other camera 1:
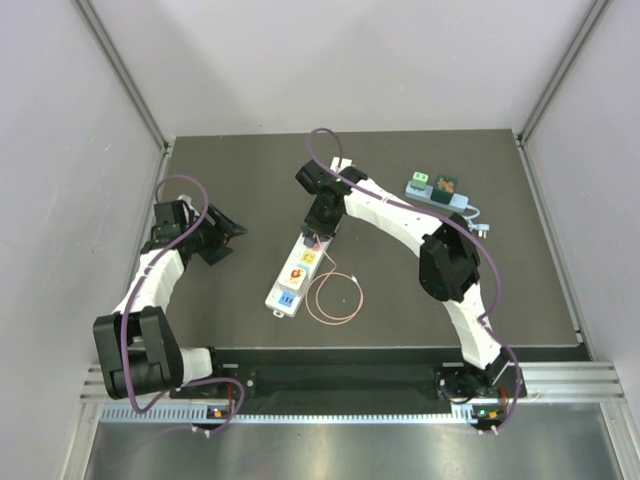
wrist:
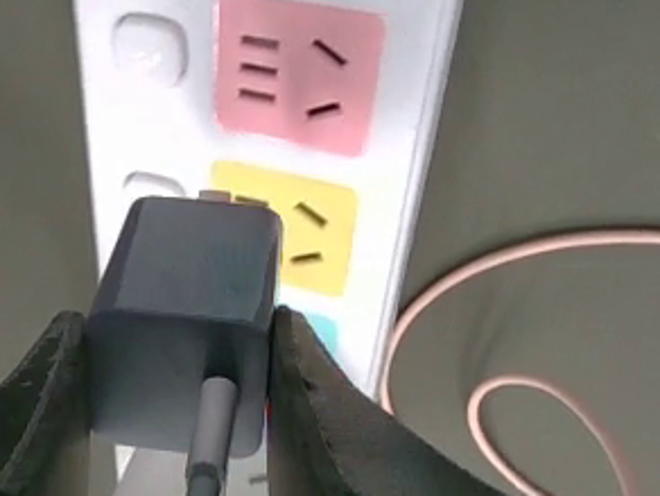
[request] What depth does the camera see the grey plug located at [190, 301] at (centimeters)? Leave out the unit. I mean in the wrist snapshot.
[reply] 13.2
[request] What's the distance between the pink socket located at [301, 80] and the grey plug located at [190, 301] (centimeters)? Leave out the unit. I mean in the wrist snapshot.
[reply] 6.8
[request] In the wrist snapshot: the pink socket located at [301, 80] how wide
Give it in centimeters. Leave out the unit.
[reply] 3.4
